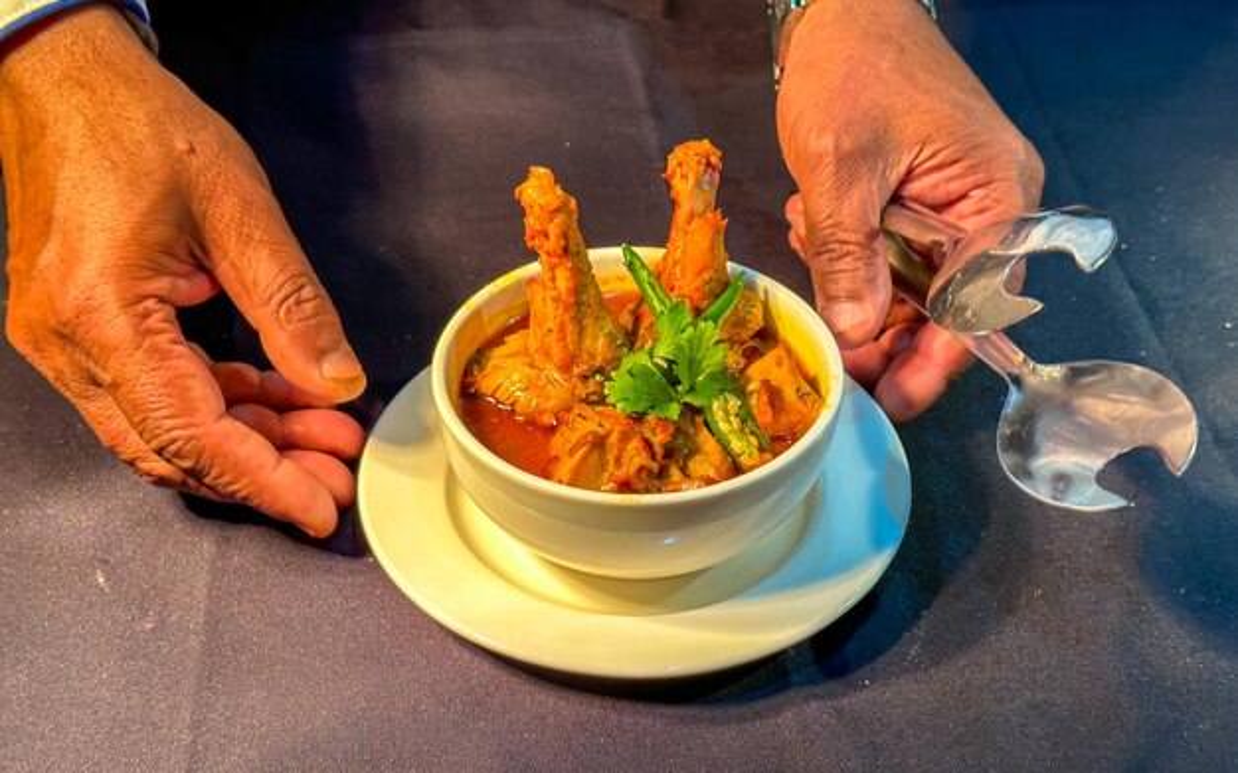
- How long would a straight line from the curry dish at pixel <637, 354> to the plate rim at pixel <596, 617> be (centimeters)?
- 8.2 cm
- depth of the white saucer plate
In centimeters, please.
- 49.9 cm
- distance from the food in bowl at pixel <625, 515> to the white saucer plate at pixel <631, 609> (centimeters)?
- 4.7 cm
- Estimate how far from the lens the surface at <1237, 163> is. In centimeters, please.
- 73.2 cm
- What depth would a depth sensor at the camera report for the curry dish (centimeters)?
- 51.4 cm
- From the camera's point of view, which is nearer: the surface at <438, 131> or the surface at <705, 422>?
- the surface at <705, 422>
